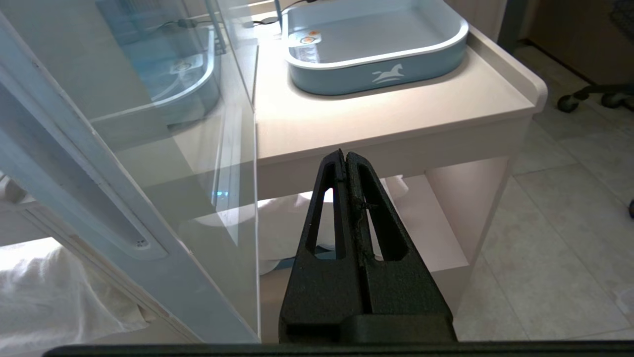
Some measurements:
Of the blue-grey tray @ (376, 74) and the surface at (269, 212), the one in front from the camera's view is the blue-grey tray @ (376, 74).
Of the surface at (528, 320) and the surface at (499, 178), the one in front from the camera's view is the surface at (499, 178).
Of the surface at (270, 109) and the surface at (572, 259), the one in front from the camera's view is the surface at (270, 109).
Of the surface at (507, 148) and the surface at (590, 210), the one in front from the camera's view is the surface at (507, 148).
